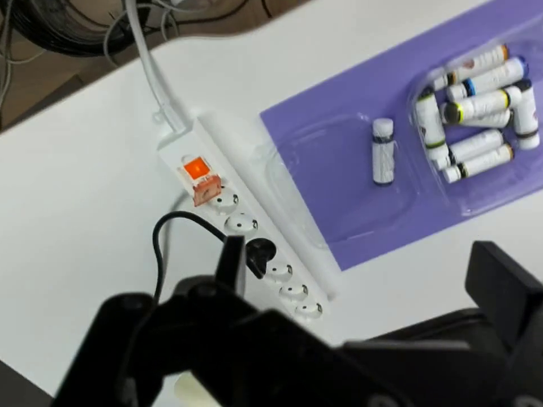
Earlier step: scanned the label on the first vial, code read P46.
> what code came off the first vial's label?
P46
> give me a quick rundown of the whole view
A white table holds a white power strip with a black plug in it and a purple sheet with two clear containers. One container has a pile of small labelled vials and the other has just one. Dark gripper parts cover the bottom of the frame, and there are loose cables at the top left.
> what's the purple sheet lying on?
the white table
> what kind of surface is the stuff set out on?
It's set out on a plain white tabletop.
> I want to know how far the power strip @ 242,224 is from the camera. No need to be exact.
49 centimeters
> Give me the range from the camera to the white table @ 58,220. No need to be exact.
51 centimeters
